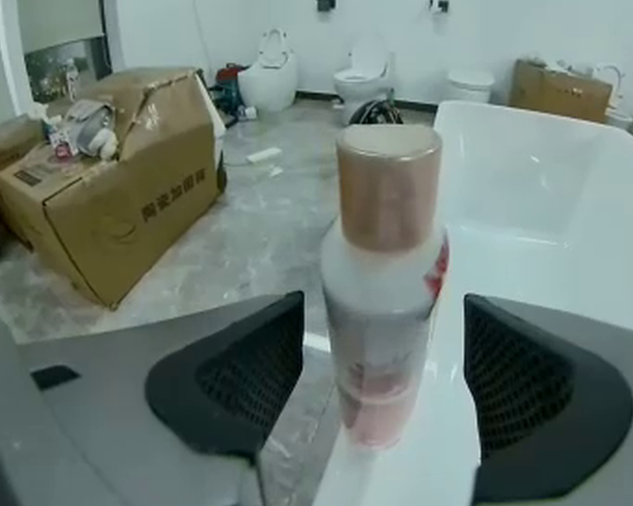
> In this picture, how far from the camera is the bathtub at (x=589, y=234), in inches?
27.7 in
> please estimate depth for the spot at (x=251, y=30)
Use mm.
2426 mm
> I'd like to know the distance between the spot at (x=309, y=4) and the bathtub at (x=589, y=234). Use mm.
2897 mm
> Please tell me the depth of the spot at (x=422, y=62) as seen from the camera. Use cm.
198.8 cm
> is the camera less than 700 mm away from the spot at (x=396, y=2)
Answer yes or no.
no
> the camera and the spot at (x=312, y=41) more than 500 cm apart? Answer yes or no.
no
